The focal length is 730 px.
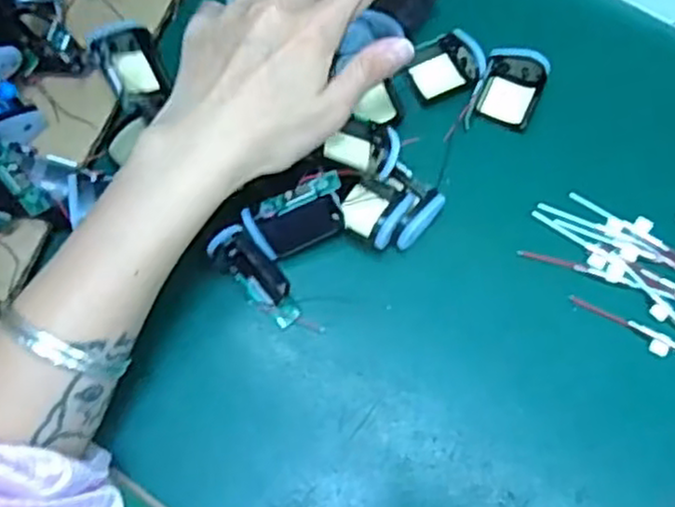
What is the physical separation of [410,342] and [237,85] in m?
0.155

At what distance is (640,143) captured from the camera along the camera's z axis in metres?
0.418

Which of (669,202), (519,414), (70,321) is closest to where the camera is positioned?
(70,321)

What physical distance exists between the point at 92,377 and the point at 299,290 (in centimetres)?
11.6

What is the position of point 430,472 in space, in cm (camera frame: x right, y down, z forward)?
(4.6, 10.8, 35.6)

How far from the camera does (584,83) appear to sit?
0.429 metres

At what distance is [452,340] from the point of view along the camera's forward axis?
1.236 feet

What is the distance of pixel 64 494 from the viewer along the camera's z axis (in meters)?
0.312

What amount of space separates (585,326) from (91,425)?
24.8cm

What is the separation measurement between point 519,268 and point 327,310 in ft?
0.350

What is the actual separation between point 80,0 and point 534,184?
0.295m

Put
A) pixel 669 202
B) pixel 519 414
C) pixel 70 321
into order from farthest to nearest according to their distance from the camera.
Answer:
pixel 669 202, pixel 519 414, pixel 70 321

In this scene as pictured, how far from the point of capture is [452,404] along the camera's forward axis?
0.365 meters

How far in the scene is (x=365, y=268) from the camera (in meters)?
0.394

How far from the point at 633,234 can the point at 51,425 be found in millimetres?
306

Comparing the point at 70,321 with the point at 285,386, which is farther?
the point at 285,386

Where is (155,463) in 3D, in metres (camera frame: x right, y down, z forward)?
(-0.090, 0.105, 0.366)

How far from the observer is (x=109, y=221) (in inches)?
12.70

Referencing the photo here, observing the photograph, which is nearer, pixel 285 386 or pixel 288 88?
pixel 288 88

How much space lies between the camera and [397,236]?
0.392 m

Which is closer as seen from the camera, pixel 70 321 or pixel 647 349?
pixel 70 321

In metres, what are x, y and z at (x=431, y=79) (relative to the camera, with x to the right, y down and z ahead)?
(0.057, -0.105, 0.435)

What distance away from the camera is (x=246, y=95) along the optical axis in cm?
33.5
